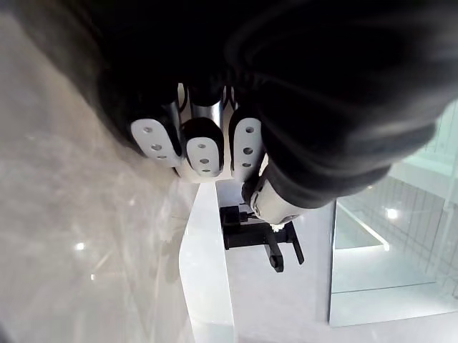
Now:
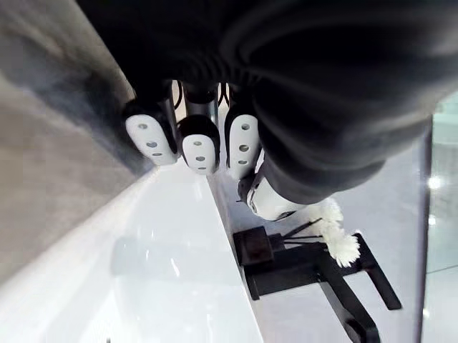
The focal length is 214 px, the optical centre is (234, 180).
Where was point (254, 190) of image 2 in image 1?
on the gripper
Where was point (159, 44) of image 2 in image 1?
on the gripper
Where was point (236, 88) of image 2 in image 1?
on the gripper
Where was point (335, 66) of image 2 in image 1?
on the gripper
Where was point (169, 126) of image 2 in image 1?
on the gripper
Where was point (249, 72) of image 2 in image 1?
on the gripper
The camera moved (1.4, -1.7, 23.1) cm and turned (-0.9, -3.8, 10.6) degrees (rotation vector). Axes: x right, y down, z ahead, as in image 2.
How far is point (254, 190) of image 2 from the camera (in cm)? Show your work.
In image 1: it moves with the camera, so can't triangulate
Depth by eye ≈ 10.5 cm
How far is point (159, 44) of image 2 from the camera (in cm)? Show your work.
In image 1: it moves with the camera, so can't triangulate
Depth by eye ≈ 6.1 cm
